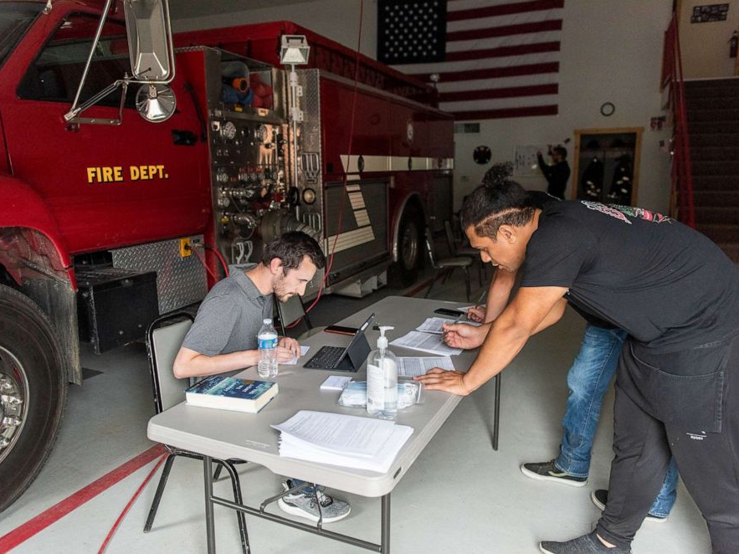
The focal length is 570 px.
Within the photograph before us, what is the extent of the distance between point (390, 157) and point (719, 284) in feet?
14.0

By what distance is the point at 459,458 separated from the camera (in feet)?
8.82

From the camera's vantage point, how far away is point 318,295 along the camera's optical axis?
433 cm

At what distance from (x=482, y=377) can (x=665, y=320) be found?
0.56 meters

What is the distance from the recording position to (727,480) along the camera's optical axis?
1.66 m

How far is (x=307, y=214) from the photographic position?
168 inches

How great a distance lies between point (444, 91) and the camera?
11.0m

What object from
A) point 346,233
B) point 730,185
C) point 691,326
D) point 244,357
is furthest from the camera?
point 730,185

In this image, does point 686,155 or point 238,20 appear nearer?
point 686,155

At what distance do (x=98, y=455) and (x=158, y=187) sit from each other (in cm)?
136

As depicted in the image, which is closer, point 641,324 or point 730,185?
point 641,324

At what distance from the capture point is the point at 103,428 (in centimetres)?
301

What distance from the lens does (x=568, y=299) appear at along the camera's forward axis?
184 cm

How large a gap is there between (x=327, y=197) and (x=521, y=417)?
7.22 ft

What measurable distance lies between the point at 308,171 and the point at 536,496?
2788mm

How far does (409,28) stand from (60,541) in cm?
1076

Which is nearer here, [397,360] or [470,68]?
[397,360]

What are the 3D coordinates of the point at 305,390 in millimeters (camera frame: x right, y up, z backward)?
(-201, -359, -1795)

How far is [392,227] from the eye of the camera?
5837 mm

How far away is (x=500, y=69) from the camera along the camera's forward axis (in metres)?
10.4

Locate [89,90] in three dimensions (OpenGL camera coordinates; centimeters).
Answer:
(-132, 88, -269)

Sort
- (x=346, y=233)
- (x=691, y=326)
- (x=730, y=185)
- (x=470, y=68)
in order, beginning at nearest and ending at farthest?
(x=691, y=326)
(x=346, y=233)
(x=730, y=185)
(x=470, y=68)

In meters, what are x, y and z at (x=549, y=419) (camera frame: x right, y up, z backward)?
(1.00, -0.79, -3.13)
